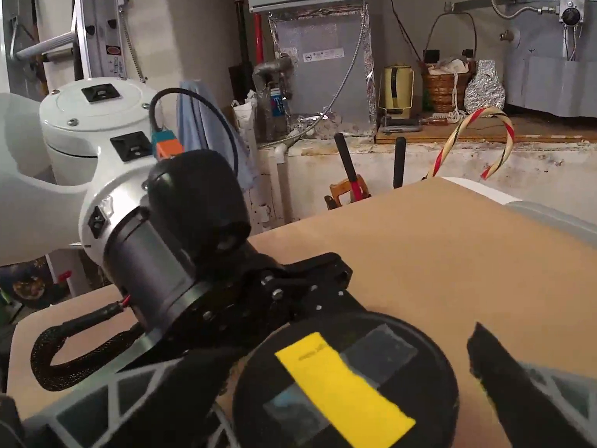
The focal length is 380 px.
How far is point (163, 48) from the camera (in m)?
1.205
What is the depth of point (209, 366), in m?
0.097
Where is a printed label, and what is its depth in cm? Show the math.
Position in the image: (336, 53)
Opposite edges: (302, 57), (344, 52)
Size in pixels = sqrt((344 - 302)**2 + (57 - 52)**2) = 42 px
Physical size ~ 15.2 cm
Depth = focal length * physical size / size in pixels = 380 * 15.2 / 42 = 137.5 cm
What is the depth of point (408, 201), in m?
0.415
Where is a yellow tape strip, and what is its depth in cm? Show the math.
Position in the image: (364, 416)
Opposite edges: (320, 412), (359, 376)
Size in pixels = sqrt((359 - 320)**2 + (412 - 376)**2) = 53 px
Physical size ~ 1.7 cm
Depth = focal length * physical size / size in pixels = 380 * 1.7 / 53 = 12.2 cm
